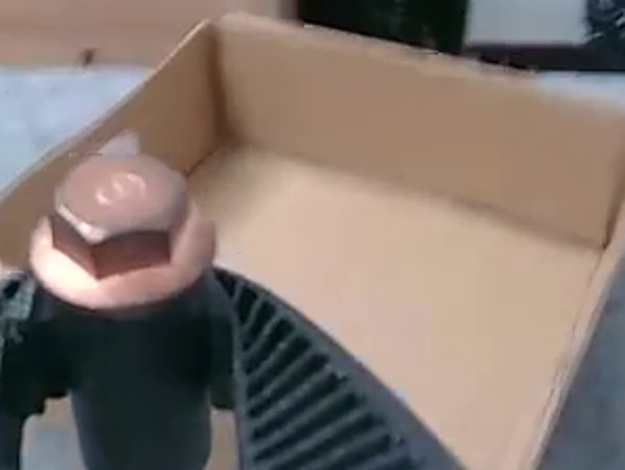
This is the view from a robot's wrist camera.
Since the bolt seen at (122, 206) won't move, the box seen at (435, 204) must go to the left in the image to meet it.
Judged by distance to the camera, the bolt versus the box seen at (435, 204) is closer.
